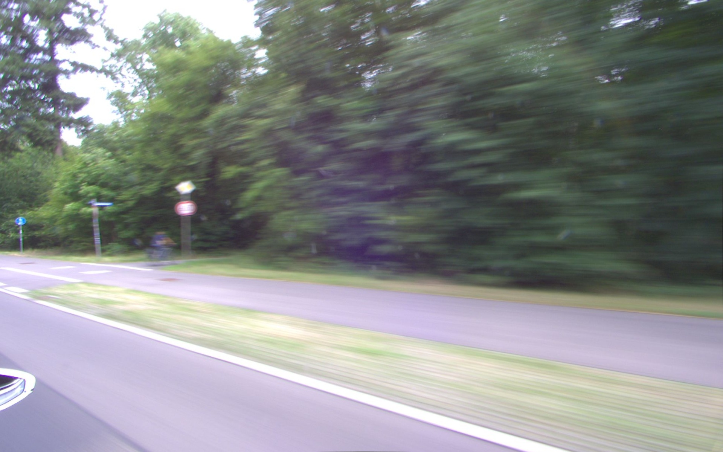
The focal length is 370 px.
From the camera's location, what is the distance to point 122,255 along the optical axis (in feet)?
75.7

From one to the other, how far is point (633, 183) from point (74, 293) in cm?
1431

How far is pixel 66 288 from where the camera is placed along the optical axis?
36.1 feet

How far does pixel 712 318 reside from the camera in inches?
245

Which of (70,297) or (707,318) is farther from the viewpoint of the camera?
(70,297)

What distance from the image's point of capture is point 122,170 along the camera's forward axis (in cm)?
2488

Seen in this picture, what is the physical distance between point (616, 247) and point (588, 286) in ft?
4.30

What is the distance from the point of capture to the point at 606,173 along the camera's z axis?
9.87m

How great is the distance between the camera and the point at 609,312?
6829 millimetres

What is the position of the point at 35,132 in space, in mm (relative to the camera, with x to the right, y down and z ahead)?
(-26151, -7770, 29648)

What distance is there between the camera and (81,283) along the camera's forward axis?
476 inches

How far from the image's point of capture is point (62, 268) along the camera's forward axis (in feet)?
56.7

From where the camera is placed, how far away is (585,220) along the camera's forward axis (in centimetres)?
833

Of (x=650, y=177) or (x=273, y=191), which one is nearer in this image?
(x=650, y=177)

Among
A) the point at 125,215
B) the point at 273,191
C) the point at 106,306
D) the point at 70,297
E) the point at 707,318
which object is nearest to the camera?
the point at 707,318

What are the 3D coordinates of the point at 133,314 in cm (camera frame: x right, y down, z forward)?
(-451, 155, 732)

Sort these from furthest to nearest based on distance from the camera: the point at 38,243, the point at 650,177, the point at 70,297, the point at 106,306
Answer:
the point at 38,243
the point at 70,297
the point at 650,177
the point at 106,306

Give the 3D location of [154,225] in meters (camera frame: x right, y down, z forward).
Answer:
(-14.64, -0.50, 26.06)

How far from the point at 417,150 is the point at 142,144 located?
2131cm

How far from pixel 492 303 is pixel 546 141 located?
414 cm

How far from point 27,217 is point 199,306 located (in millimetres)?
34075

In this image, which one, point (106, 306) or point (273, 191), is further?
point (273, 191)

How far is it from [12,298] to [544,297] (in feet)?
43.2
